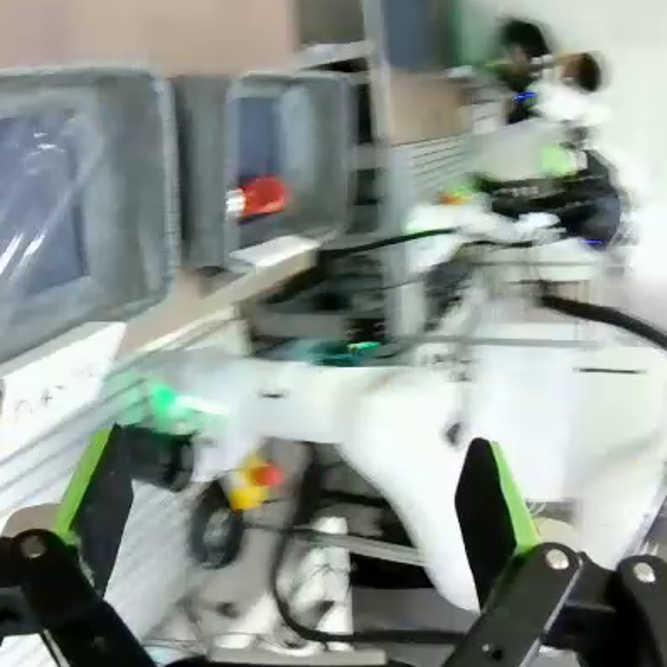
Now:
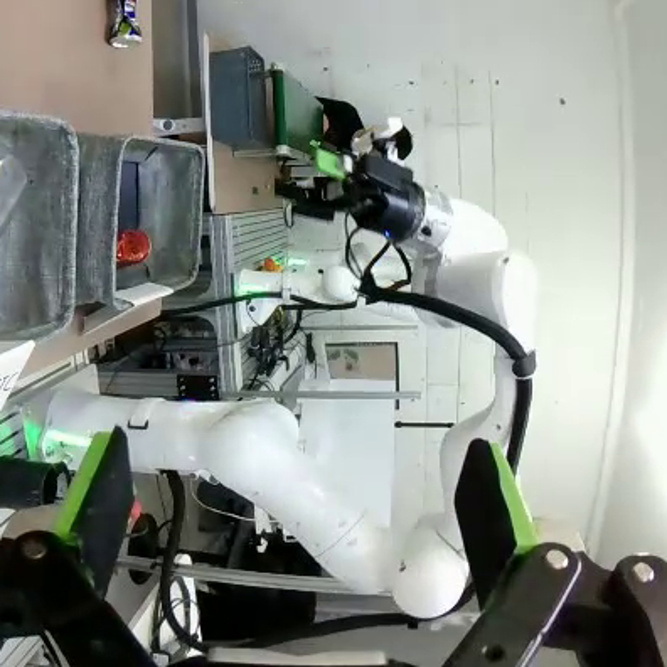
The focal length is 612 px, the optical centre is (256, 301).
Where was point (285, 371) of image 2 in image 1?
[459, 313]
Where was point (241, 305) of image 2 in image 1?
[411, 244]
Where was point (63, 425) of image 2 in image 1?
[197, 390]
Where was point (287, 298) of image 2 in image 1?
[462, 236]
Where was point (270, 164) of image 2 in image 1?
[454, 85]
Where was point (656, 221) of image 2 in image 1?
out of view
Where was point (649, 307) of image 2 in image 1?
out of view
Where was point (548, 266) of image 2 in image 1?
out of view
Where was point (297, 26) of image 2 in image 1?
out of view
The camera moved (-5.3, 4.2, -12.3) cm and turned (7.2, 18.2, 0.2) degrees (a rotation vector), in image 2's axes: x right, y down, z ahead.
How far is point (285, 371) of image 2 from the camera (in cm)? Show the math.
Same point in image 1: (459, 313)
Lens distortion: too large to triangulate
Depth ~ 261.8 cm
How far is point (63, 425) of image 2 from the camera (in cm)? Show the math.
Same point in image 1: (197, 390)
Lens distortion: too large to triangulate
Depth ~ 92.6 cm
